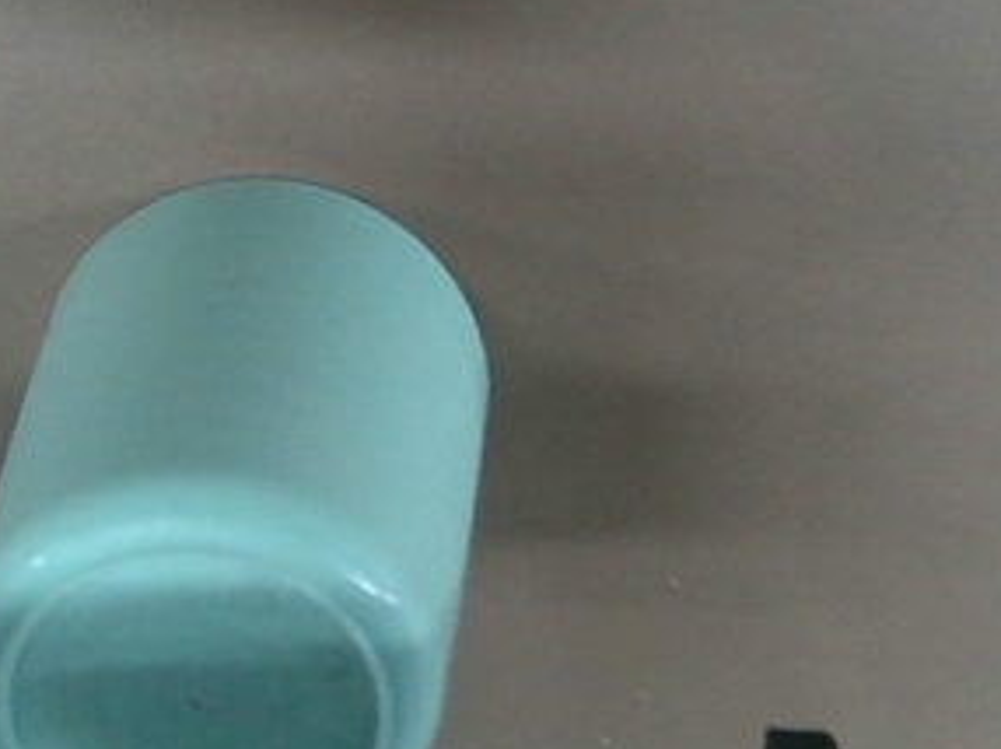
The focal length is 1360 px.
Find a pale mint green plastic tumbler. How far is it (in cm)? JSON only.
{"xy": [222, 568], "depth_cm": 14.7}
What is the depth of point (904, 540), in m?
0.25
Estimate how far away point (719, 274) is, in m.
0.23
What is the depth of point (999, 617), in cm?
25.3
